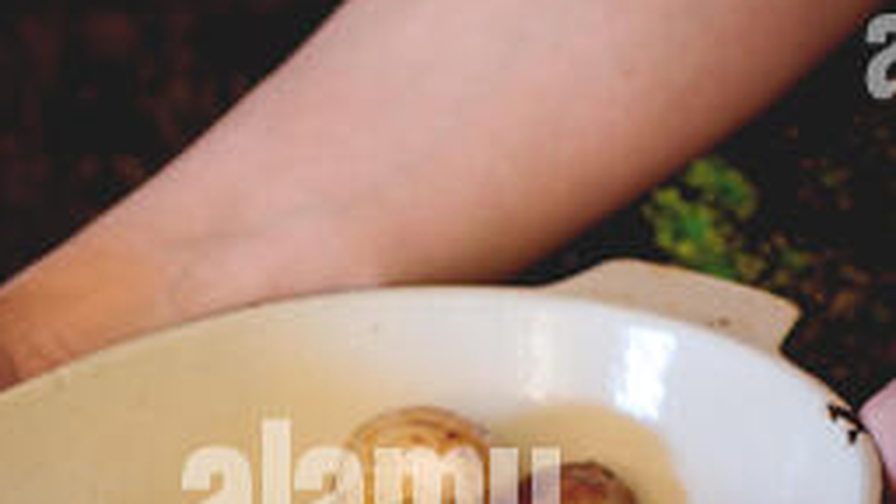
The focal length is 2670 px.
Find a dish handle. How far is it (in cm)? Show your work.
Pixel: (687, 299)
Edge pixels: (547, 285), (796, 320)
Size in pixels = √((796 - 547)² + (320 - 285)²) = 251 px
True size ≈ 9.8 cm
Depth = focal length × true size / size in pixels = 2670 × 9.8 / 251 = 104.2 cm
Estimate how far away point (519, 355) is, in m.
1.045
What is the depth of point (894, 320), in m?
1.171
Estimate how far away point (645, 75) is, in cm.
108.8
